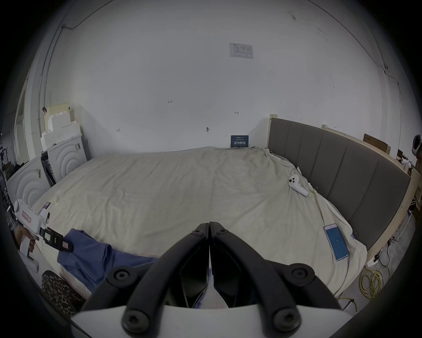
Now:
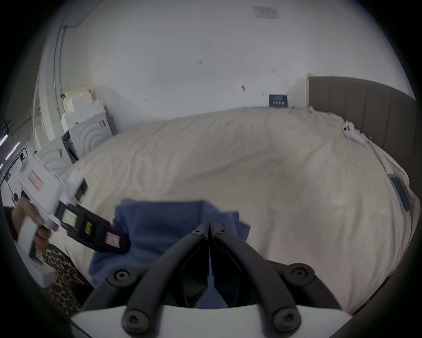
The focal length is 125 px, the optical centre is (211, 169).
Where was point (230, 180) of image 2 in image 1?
[171, 240]
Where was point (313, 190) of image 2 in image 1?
hidden
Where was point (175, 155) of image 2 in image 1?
[137, 211]
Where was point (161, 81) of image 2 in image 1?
[134, 114]
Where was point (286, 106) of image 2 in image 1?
[246, 146]
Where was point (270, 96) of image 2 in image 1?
[232, 136]
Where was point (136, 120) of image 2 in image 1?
[109, 148]
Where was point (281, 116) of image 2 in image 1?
[234, 165]
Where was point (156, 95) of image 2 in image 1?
[128, 128]
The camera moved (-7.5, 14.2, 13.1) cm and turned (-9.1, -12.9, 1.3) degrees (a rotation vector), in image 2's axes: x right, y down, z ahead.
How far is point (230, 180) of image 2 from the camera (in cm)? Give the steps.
Same point in image 1: (171, 240)
Lens distortion: too large to triangulate
Estimated depth ≈ 24.9 cm
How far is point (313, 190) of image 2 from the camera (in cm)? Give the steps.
Same point in image 1: hidden, so can't triangulate
Estimated depth ≈ 18.2 cm
